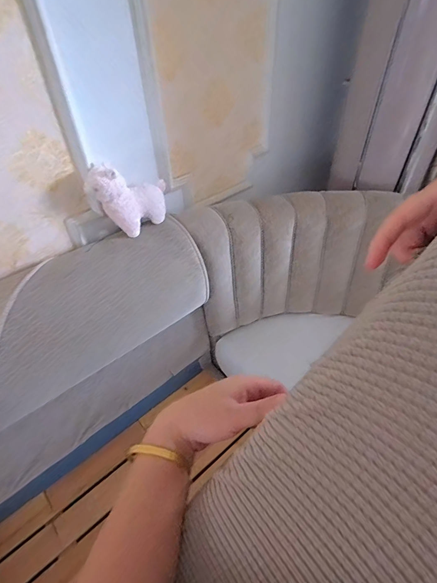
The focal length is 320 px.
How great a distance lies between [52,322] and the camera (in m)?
0.842

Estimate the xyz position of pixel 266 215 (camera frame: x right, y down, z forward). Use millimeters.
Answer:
(167, -266, 1114)

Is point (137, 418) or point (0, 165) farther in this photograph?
point (137, 418)

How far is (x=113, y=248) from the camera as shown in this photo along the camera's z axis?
931mm

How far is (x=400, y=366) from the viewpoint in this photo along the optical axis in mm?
163

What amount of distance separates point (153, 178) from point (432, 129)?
3.452ft

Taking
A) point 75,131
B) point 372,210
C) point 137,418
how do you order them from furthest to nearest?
1. point 137,418
2. point 372,210
3. point 75,131

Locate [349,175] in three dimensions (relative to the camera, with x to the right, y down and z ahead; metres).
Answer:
(0.552, -0.488, 1.340)

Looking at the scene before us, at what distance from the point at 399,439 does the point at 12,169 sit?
907mm

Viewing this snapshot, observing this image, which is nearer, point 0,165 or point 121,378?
point 0,165

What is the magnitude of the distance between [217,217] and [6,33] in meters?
0.655

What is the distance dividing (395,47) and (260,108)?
1.631 ft

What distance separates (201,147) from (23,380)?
35.38 inches

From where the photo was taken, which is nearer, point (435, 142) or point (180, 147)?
point (180, 147)

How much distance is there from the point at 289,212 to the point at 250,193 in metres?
0.203

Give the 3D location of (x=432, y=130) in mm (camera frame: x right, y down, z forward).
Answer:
(801, -604, 1195)

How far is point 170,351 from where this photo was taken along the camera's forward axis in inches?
49.16

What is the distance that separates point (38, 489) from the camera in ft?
3.366

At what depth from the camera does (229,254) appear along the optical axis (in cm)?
109.4

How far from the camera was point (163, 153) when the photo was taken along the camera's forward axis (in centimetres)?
101.4

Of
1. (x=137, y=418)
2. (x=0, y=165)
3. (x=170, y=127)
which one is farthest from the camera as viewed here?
(x=137, y=418)

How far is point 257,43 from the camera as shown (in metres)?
1.213

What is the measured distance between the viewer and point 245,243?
1.096 meters
